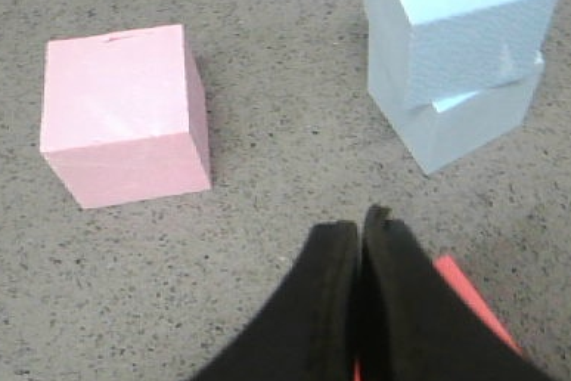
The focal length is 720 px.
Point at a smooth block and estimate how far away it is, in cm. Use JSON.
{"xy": [123, 138], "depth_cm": 30.8}
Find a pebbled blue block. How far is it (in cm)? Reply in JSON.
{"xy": [440, 130], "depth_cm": 32.9}
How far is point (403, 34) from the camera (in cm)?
27.6
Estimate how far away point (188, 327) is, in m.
0.325
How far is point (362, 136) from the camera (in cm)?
37.5
